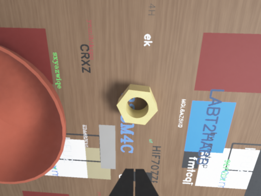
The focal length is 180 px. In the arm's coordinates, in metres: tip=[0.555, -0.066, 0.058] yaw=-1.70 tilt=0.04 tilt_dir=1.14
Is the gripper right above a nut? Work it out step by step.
Nut: pixel (135, 114)
Spot straight below the gripper: (139, 95)
Error right in the picture ~ -0.003 m
Error up in the picture ~ -0.018 m
Picture right, in the arm's axes = (cos(yaw), sin(yaw)) = (cos(-1.70), sin(-1.70)) = (-0.129, -0.992)
Picture up, in the arm's axes = (-sin(yaw), cos(yaw)) = (0.992, -0.129)
Move = error right * picture right + error up * picture up = -0.003 * (-0.129, -0.992) + (-0.018) * (0.992, -0.129) = (-0.017, 0.005) m
Goal = tip + move = (0.555, -0.066) + (-0.017, 0.005) = (0.538, -0.061) m
Distance to move = sqrt((-0.017)**2 + 0.005**2) = 0.018 m
Lined up (within 0.02 m)? 0.018 < 0.02, so yes
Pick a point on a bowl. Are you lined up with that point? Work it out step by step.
Bowl: pixel (28, 121)
Spot straight below the gripper: (139, 95)
Error right in the picture ~ -0.139 m
Error up in the picture ~ -0.037 m
Picture right, in the arm's axes = (cos(yaw), sin(yaw)) = (cos(-1.70), sin(-1.70)) = (-0.129, -0.992)
Picture up, in the arm's axes = (-sin(yaw), cos(yaw)) = (0.992, -0.129)
Move = error right * picture right + error up * picture up = -0.139 * (-0.129, -0.992) + (-0.037) * (0.992, -0.129) = (-0.019, 0.143) m
Goal = tip + move = (0.555, -0.066) + (-0.019, 0.143) = (0.536, 0.077) m
Distance to move = sqrt((-0.019)**2 + 0.143**2) = 0.144 m
Lined up (within 0.02 m)? 0.144 >= 0.02, so no
